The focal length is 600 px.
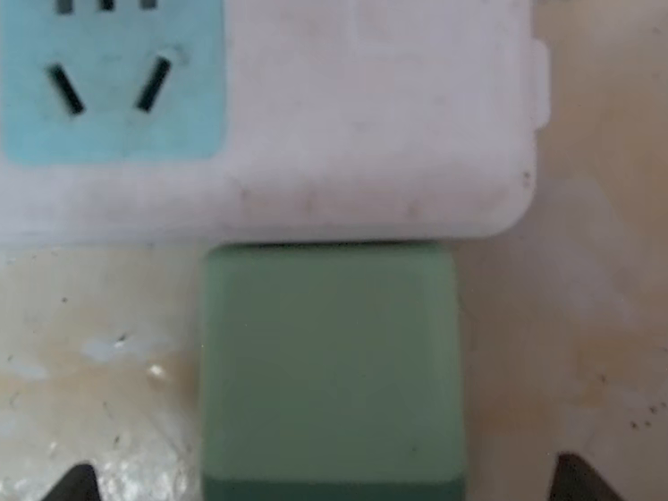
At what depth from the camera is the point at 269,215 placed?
91 mm

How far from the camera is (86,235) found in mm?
91

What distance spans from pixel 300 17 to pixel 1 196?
52mm

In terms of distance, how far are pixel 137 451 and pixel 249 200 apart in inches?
2.49

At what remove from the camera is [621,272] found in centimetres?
11.7

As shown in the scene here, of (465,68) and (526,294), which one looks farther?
(526,294)

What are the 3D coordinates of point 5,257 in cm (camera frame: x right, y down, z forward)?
(-6.7, 0.1, 12.2)

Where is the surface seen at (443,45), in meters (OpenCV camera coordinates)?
(0.016, -0.028, 0.084)

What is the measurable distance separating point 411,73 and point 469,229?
23 mm

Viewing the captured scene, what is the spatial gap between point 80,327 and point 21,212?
3.9 cm

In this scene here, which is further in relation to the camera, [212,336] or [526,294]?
[526,294]

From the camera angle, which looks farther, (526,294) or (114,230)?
(526,294)

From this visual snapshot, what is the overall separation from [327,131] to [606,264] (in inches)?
2.47

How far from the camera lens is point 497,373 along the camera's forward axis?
0.396 ft

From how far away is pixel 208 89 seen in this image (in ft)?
0.283

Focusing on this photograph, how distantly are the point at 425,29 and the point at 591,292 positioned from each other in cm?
6.1

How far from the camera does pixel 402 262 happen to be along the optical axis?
94mm

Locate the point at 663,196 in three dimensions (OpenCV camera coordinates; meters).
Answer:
(0.061, -0.010, 0.114)

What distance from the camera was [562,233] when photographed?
4.57 inches

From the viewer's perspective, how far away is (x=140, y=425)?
126 mm

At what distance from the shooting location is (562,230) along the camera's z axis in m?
0.116
